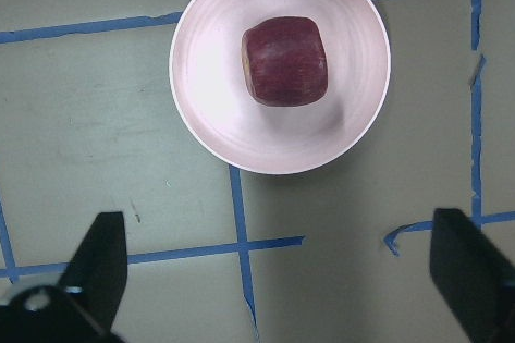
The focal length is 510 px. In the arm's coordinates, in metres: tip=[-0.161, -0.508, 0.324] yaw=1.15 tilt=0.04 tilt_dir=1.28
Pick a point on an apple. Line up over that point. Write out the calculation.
Apple: pixel (283, 58)
Spot straight below the gripper: (251, 86)
Offset right in the image ≈ 0.025 m
Offset up in the image ≈ 0.023 m
Image right, in the arm's axes = (cos(yaw), sin(yaw)) = (cos(1.15), sin(1.15)) = (0.408, 0.913)
Image up, in the arm's axes = (-sin(yaw), cos(yaw)) = (-0.913, 0.408)
Move = offset right * image right + offset up * image up = 0.025 * (0.408, 0.913) + 0.023 * (-0.913, 0.408) = (-0.011, 0.032) m
New position = tip + move = (-0.161, -0.508) + (-0.011, 0.032) = (-0.172, -0.476) m
Length of the move = sqrt((-0.011)^2 + 0.032^2) = 0.034 m
Lined up before moving (within 0.02 m)? 0.034 >= 0.02, so no
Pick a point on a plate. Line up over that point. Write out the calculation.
Plate: pixel (259, 138)
Spot straight below the gripper: (251, 86)
Offset right in the image ≈ 0.010 m
Offset up in the image ≈ -0.061 m
Image right, in the arm's axes = (cos(yaw), sin(yaw)) = (cos(1.15), sin(1.15)) = (0.408, 0.913)
Image up, in the arm's axes = (-sin(yaw), cos(yaw)) = (-0.913, 0.408)
Move = offset right * image right + offset up * image up = 0.010 * (0.408, 0.913) + (-0.061) * (-0.913, 0.408) = (0.060, -0.016) m
New position = tip + move = (-0.161, -0.508) + (0.060, -0.016) = (-0.101, -0.524) m
Length of the move = sqrt(0.060^2 + (-0.016)^2) = 0.062 m
Lined up before moving (within 0.02 m)? 0.062 >= 0.02, so no
